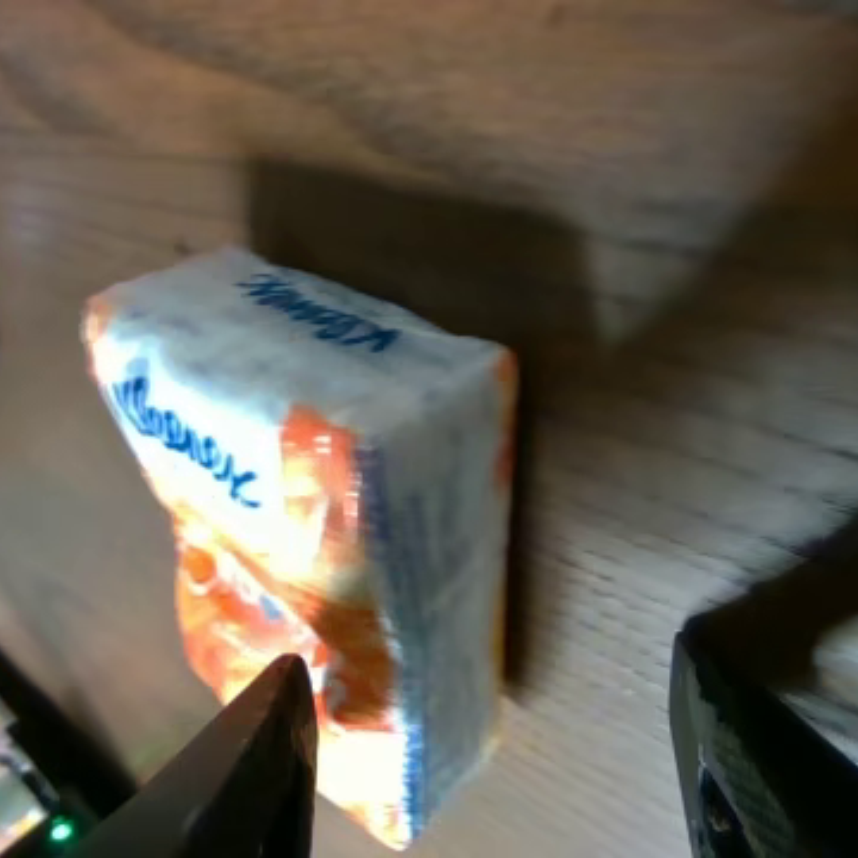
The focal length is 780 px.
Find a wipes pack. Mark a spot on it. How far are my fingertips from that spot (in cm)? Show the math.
Where the fingertips would meet: at (470, 709), depth ≈ 9.5 cm
Wipes pack: at (318, 415), depth ≈ 7.5 cm
Forward = object depth − fingertip depth = 7.5 − 9.5 = -2.0 cm
Right of the fingertips ≈ -1.5 cm
Down from the fingertips ≈ -3.6 cm
Distance = √(forward² + right² + down²) = √((-2.0)² + (-1.5)² + (-3.6)²) = 4.4 cm
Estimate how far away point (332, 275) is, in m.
0.11
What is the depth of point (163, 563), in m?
0.21
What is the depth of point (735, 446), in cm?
7.7
